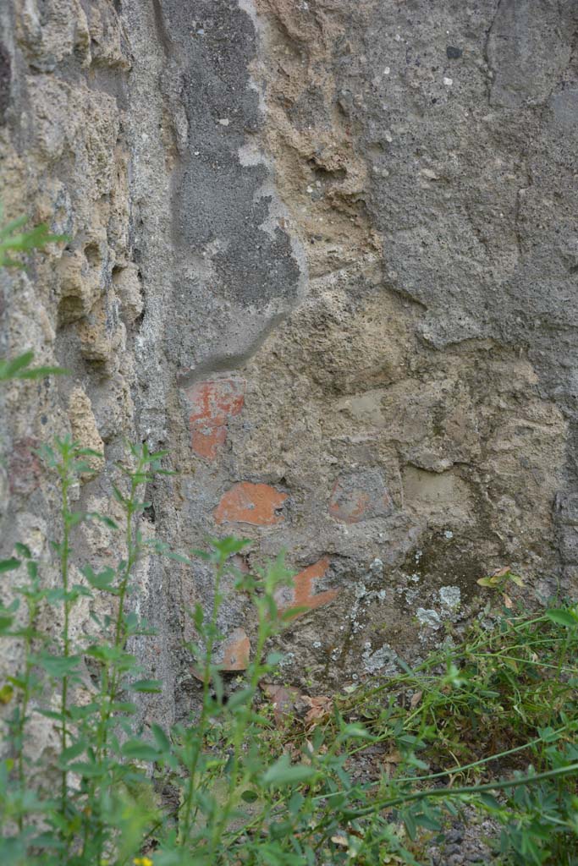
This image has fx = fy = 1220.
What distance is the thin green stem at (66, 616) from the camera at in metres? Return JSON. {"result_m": 1.4}
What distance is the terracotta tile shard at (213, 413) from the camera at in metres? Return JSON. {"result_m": 2.0}
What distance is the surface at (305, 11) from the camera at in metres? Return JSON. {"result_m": 1.9}
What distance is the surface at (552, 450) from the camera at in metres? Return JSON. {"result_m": 2.1}
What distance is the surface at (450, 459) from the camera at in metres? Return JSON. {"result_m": 2.1}
